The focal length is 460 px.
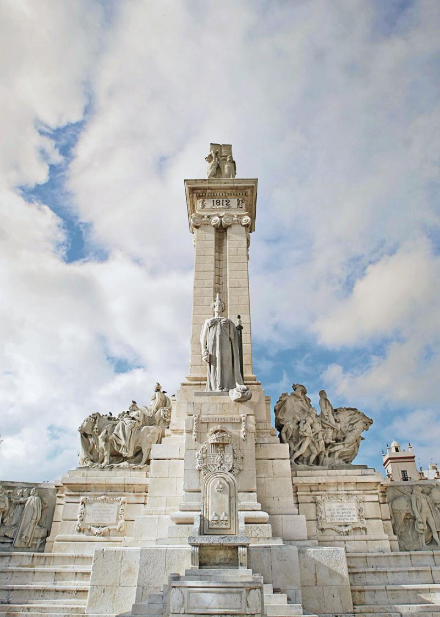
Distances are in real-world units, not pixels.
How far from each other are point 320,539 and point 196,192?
43.2 ft

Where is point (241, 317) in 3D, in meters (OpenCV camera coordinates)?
(0.73, 0.30, 16.03)

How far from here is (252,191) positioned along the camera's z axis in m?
18.7

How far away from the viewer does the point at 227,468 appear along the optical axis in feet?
38.2

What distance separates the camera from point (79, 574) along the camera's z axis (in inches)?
448

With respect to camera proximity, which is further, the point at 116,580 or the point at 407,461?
the point at 407,461

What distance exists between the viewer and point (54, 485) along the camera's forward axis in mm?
14250

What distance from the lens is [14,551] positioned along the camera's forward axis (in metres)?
12.8

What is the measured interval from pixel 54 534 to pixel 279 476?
6.74 metres

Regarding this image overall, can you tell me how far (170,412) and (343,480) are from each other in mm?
5833

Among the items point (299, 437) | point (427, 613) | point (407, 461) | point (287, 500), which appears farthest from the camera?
point (407, 461)

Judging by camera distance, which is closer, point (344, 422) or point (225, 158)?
point (344, 422)

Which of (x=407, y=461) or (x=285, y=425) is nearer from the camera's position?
(x=285, y=425)

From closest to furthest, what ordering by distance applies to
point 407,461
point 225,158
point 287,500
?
point 287,500 → point 225,158 → point 407,461

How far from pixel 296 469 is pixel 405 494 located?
132 inches

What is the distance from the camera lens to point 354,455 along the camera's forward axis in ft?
49.7

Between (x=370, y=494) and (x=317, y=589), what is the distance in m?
4.40

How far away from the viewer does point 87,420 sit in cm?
1508

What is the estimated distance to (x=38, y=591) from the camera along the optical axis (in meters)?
10.5

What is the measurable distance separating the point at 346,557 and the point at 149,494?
5154mm

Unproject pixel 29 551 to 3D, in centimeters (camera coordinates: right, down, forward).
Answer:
(-541, 693, 1315)

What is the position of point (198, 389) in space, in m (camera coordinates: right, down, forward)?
(-0.68, 2.52, 14.42)

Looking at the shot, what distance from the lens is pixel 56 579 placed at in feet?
37.1
